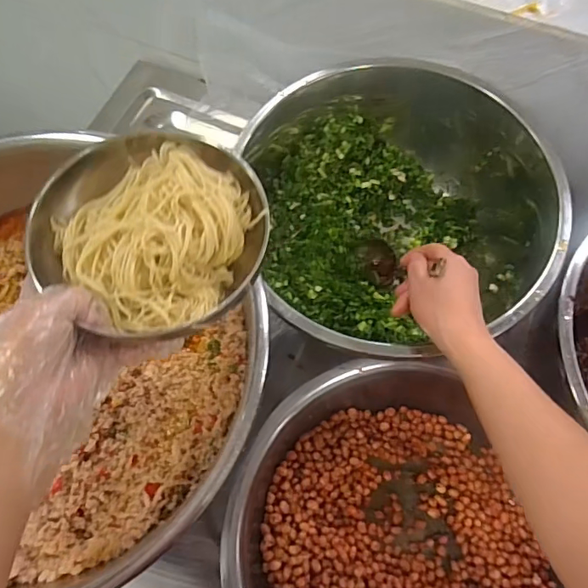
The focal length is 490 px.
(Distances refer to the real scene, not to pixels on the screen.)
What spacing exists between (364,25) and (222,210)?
34.5 cm

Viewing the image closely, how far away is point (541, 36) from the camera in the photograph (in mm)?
493

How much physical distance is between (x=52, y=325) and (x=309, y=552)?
1.171 feet

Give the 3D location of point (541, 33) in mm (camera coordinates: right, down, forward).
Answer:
(250, -263, 491)

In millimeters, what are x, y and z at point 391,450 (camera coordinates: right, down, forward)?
(112, 181, 562)

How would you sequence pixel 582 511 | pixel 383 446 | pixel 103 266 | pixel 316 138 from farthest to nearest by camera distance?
pixel 316 138 > pixel 383 446 > pixel 103 266 > pixel 582 511

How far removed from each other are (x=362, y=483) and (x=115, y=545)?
0.867 ft

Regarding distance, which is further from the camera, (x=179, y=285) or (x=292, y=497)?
(x=292, y=497)

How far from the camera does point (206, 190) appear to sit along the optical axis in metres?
0.35

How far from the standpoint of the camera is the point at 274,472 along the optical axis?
510 millimetres

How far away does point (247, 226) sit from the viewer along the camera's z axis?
386 mm

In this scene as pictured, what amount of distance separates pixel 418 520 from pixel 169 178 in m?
0.45

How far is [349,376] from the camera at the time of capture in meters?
0.51

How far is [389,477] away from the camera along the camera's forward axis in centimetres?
55.5

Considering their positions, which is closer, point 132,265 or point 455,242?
point 132,265

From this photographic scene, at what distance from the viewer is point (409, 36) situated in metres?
0.55

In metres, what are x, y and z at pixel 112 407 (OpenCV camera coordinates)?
(-0.180, 0.113, 0.483)

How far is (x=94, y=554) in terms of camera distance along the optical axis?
16.54 inches

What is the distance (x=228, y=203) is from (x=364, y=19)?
335mm

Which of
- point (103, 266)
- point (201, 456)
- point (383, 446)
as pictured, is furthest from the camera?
point (383, 446)

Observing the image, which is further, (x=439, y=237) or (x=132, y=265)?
(x=439, y=237)

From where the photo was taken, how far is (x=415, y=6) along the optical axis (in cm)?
52.3

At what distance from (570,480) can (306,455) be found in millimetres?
279
